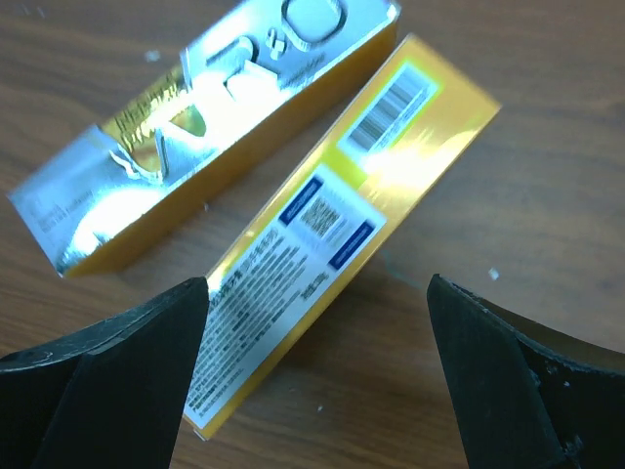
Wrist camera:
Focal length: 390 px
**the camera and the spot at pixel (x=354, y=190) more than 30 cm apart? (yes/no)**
No

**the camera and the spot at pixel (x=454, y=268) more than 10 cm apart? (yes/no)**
Yes

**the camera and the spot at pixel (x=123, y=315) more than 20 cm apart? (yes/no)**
No

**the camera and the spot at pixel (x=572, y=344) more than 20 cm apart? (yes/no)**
No

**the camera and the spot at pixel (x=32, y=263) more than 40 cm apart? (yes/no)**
No

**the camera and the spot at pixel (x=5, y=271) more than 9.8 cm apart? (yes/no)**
Yes

